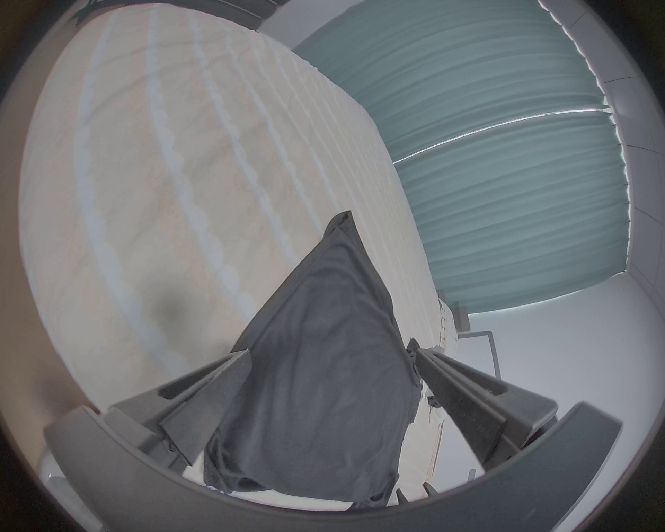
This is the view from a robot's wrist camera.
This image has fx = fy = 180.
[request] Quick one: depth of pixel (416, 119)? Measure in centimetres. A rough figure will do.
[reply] About 110 cm.
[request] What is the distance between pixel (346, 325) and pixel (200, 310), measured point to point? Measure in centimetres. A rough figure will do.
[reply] About 18 cm.
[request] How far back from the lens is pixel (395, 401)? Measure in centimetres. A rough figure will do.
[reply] About 34 cm.
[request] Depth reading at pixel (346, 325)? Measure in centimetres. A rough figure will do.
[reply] About 25 cm.
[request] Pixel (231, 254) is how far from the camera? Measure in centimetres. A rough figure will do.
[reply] About 15 cm.
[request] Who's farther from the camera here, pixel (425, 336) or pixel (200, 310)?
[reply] Pixel (425, 336).
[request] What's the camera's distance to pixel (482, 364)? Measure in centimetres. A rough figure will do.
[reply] About 106 cm.
